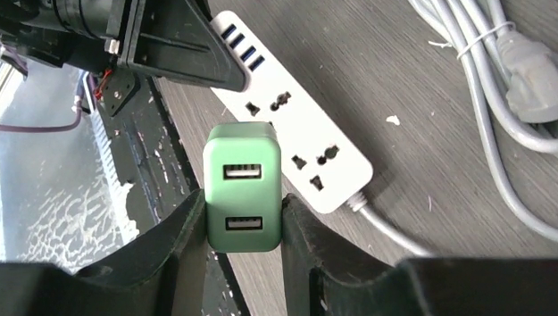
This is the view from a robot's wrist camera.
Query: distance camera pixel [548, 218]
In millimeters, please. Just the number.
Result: 224
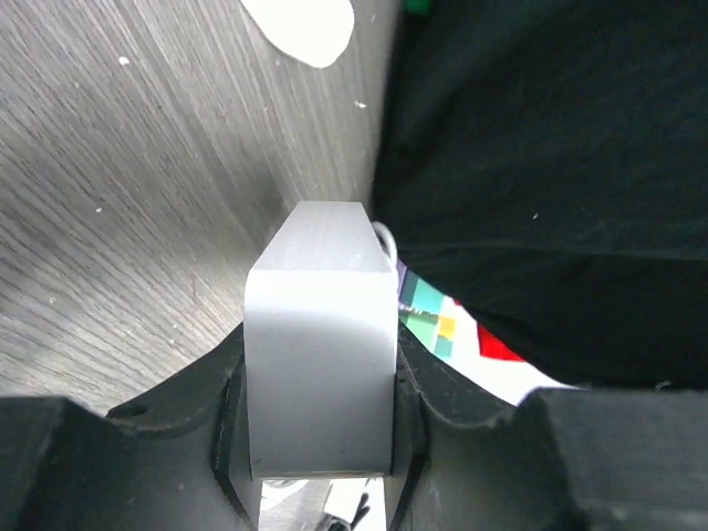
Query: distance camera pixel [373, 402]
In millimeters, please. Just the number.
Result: 99
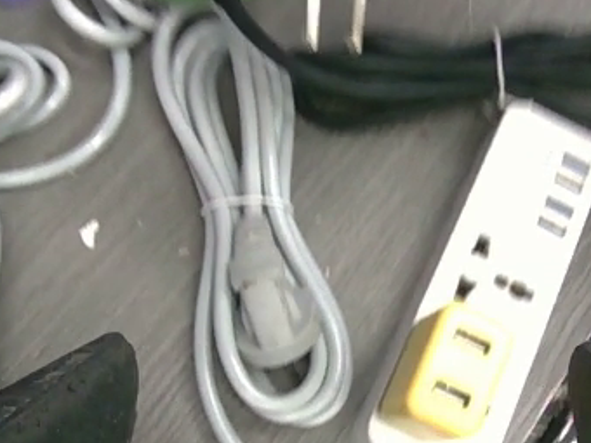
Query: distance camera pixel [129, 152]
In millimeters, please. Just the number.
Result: 321
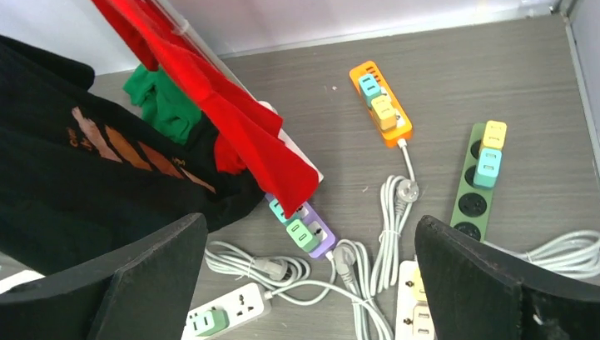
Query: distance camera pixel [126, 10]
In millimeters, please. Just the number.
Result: 280
